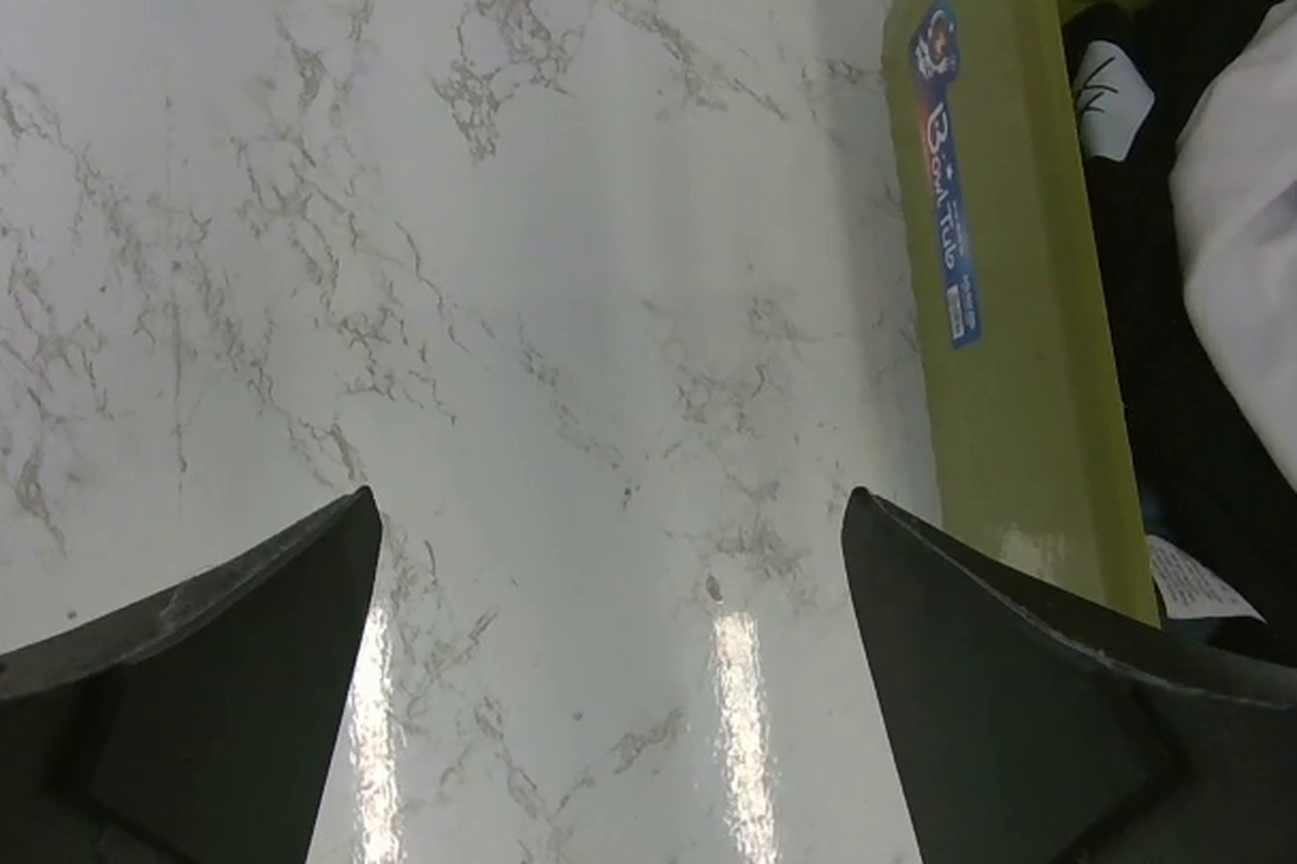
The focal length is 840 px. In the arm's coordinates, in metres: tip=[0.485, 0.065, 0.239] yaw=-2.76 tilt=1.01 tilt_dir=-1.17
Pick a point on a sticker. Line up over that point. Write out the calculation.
Sticker: pixel (935, 56)
Spot straight below the gripper: (631, 518)
Gap right in the picture ≈ 0.112 m
Gap up in the picture ≈ 0.162 m
Picture right, in the arm's axes = (cos(yaw), sin(yaw)) = (cos(-2.76), sin(-2.76)) = (-0.928, -0.372)
Picture up, in the arm's axes = (-sin(yaw), cos(yaw)) = (0.372, -0.928)
Move = gap right × picture right + gap up × picture up = 0.112 × (-0.928, -0.372) + 0.162 × (0.372, -0.928) = (-0.044, -0.192) m
Target = tip + move = (0.485, 0.065) + (-0.044, -0.192) = (0.441, -0.127) m
Length of the move = √((-0.044)² + (-0.192)²) = 0.197 m
Lined up already (within 0.02 m)? 0.197 ≥ 0.02, so no
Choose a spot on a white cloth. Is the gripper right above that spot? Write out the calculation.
White cloth: pixel (1240, 167)
Spot straight below the gripper: (631, 518)
Gap right in the picture ≈ 0.206 m
Gap up in the picture ≈ 0.112 m
Picture right, in the arm's axes = (cos(yaw), sin(yaw)) = (cos(-2.76), sin(-2.76)) = (-0.928, -0.372)
Picture up, in the arm's axes = (-sin(yaw), cos(yaw)) = (0.372, -0.928)
Move = gap right × picture right + gap up × picture up = 0.206 × (-0.928, -0.372) + 0.112 × (0.372, -0.928) = (-0.150, -0.181) m
Target = tip + move = (0.485, 0.065) + (-0.150, -0.181) = (0.335, -0.116) m
Length of the move = √((-0.150)² + (-0.181)²) = 0.235 m
Lined up (within 0.02 m)? 0.235 ≥ 0.02, so no
